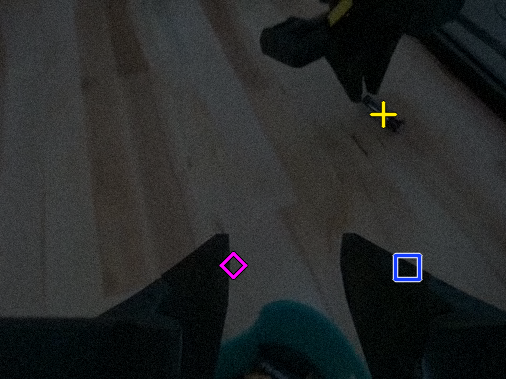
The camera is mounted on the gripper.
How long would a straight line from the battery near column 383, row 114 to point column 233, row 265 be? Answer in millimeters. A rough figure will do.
211
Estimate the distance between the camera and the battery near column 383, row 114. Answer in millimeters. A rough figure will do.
340
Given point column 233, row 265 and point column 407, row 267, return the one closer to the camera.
point column 407, row 267
